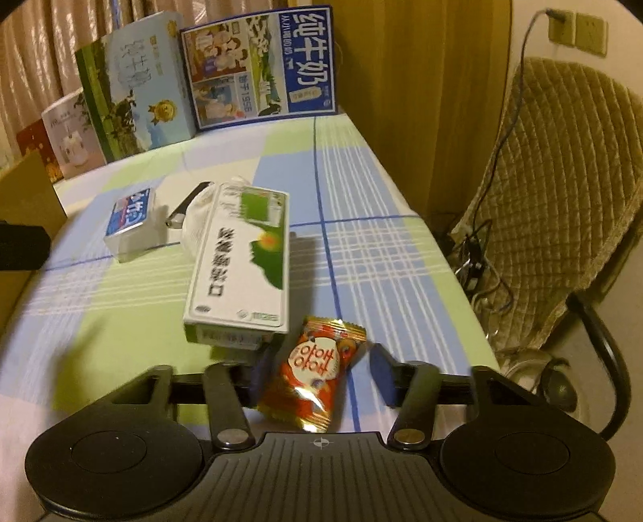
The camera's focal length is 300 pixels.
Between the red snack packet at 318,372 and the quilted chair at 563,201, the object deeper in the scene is the quilted chair.
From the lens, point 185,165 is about 40.9 cm away.
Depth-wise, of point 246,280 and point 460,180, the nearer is point 246,280.
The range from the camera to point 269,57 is 43.2 cm.
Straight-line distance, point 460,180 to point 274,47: 61.9 cm.
